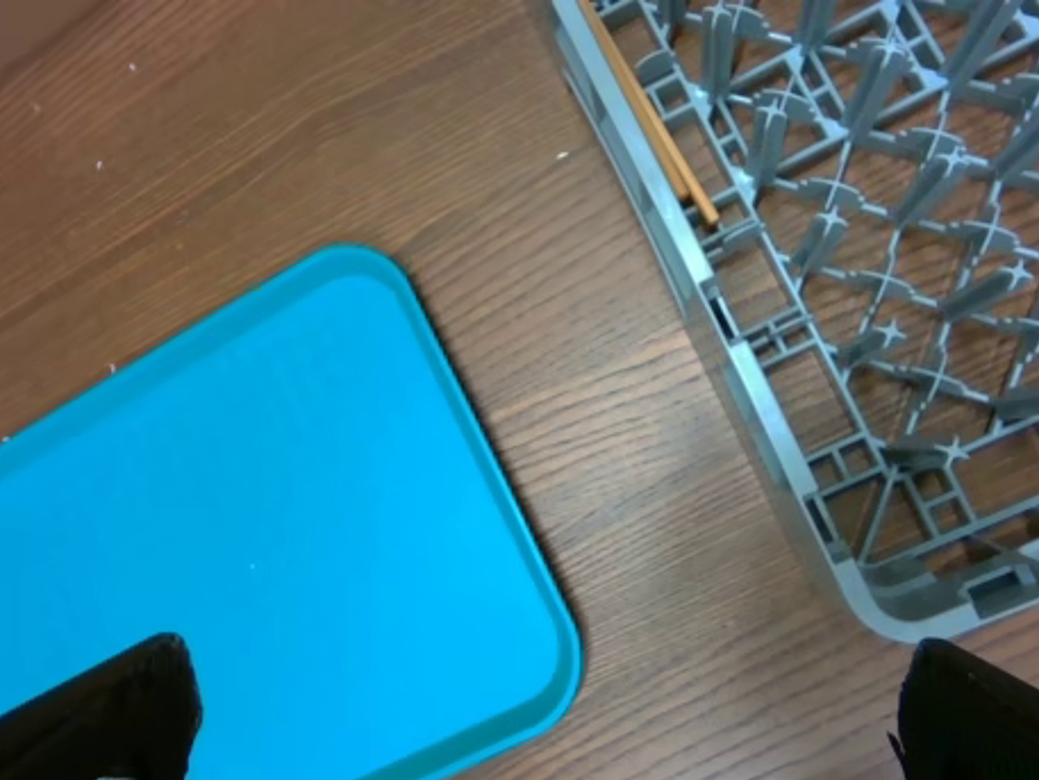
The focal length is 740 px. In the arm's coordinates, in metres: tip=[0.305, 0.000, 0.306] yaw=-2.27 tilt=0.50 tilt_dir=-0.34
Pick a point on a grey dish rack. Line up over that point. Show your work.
Grey dish rack: pixel (994, 376)
Going straight down, the gripper lands at: (657, 493)
Gap right in the image ≈ 0.167 m
Gap up in the image ≈ 0.062 m
Image right, in the arm's axes = (cos(yaw), sin(yaw)) = (cos(-2.27), sin(-2.27)) = (-0.644, -0.765)
Image up, in the arm's axes = (-sin(yaw), cos(yaw)) = (0.765, -0.644)
Move = gap right * image right + gap up * image up = 0.167 * (-0.644, -0.765) + 0.062 * (0.765, -0.644) = (-0.060, -0.168) m
Goal = tip + move = (0.305, 0.000) + (-0.060, -0.168) = (0.245, -0.168) m
Distance to move = sqrt((-0.060)^2 + (-0.168)^2) = 0.178 m
Lined up already (within 0.02 m)? 0.178 >= 0.02, so no
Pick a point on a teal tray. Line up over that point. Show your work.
Teal tray: pixel (258, 503)
Going straight down, the gripper lands at: (657, 493)
Gap right in the image ≈ -0.243 m
Gap up in the image ≈ -0.012 m
Image right, in the arm's axes = (cos(yaw), sin(yaw)) = (cos(-2.27), sin(-2.27)) = (-0.644, -0.765)
Image up, in the arm's axes = (-sin(yaw), cos(yaw)) = (0.765, -0.644)
Move = gap right * image right + gap up * image up = -0.243 * (-0.644, -0.765) + (-0.012) * (0.765, -0.644) = (0.147, 0.194) m
Goal = tip + move = (0.305, 0.000) + (0.147, 0.194) = (0.452, 0.194) m
Distance to move = sqrt(0.147^2 + 0.194^2) = 0.243 m
Lined up already (within 0.02 m)? 0.243 >= 0.02, so no
